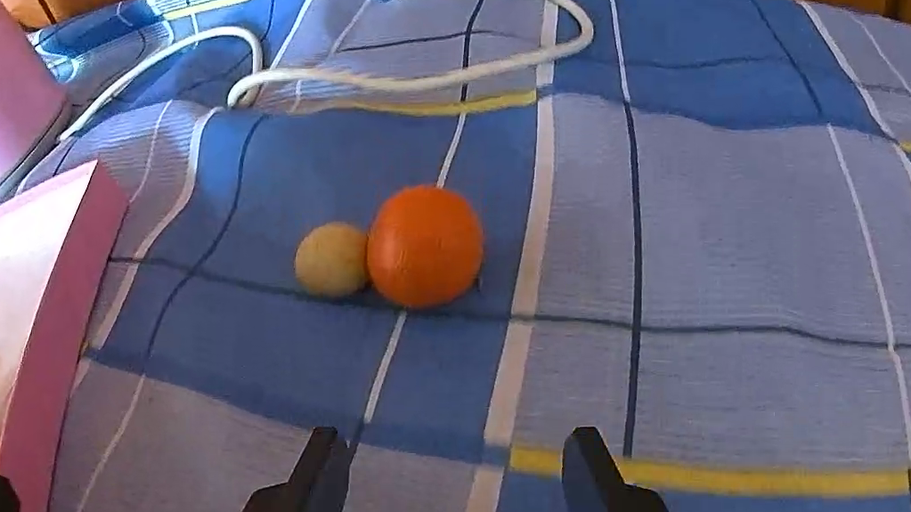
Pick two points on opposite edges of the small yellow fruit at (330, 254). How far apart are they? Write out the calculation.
Actual size ≈ 2.6 cm
Edge pixels: (330, 223), (331, 298)
Size in pixels = √((331 - 330)² + (298 - 223)²) = 75 px
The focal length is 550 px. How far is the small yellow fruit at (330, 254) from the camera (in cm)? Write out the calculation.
Depth = focal length × actual size / size in pixels = 550 × 2.6 / 75 = 19.1 cm
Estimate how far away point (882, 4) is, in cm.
26.4
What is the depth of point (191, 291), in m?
0.202
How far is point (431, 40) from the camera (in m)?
0.258
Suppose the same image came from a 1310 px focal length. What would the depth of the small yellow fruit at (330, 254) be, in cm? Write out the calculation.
Depth = focal length × actual size / size in pixels = 1310 × 2.6 / 75 = 45.4 cm
